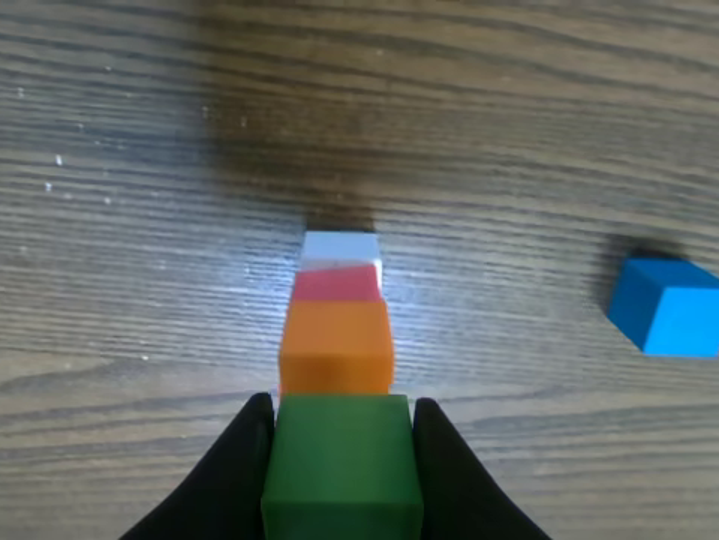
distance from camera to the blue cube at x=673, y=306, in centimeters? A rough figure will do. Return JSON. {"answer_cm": 17}
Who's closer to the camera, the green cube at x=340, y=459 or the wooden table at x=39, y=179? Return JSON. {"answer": "green cube"}
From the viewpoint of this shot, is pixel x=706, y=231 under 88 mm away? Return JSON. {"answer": false}
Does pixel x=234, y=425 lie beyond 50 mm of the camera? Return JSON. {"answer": true}
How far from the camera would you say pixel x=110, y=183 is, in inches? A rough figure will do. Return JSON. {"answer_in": 7}
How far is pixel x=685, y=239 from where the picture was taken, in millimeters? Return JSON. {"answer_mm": 185}
